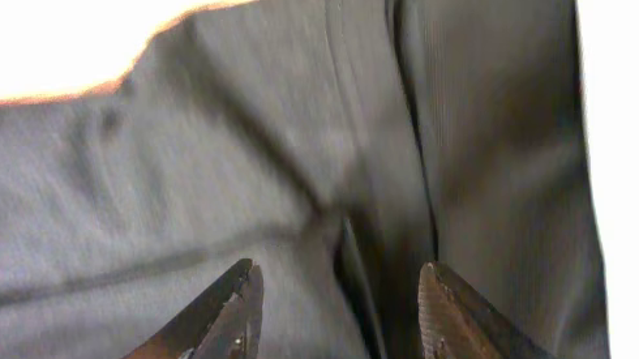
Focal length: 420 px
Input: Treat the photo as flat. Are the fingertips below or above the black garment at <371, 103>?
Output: below
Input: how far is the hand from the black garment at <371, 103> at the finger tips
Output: 62 millimetres
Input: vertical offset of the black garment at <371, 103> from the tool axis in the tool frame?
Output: up: 21 millimetres
